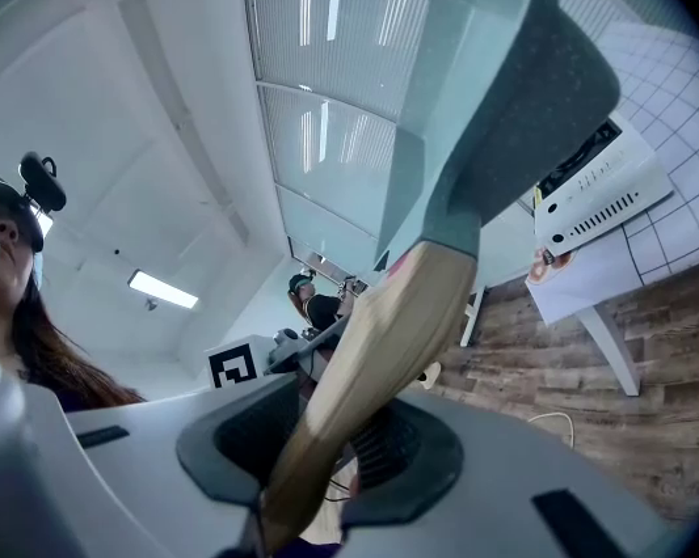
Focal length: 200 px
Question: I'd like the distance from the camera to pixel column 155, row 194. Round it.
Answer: 151 cm

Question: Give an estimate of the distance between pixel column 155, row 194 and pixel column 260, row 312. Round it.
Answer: 252 cm

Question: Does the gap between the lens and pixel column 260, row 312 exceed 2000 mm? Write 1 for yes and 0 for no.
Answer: 1

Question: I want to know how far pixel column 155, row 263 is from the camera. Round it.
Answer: 191 cm

